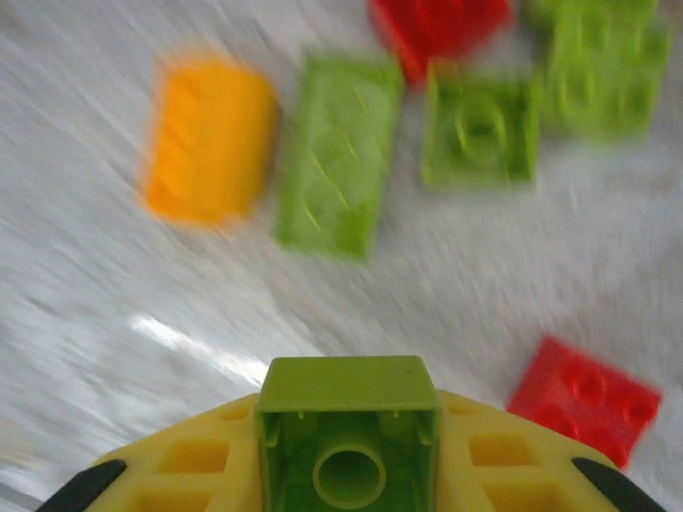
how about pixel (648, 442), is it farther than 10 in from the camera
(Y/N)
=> N
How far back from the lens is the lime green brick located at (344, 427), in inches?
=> That's 3.0 in.
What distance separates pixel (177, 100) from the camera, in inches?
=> Roughly 4.8 in from the viewpoint.
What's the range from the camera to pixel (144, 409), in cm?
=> Its depth is about 15.6 cm.
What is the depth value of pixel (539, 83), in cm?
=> Pixel (539, 83) sits about 11.6 cm away.
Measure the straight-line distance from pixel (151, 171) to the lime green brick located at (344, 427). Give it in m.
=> Somewhere around 0.095 m.
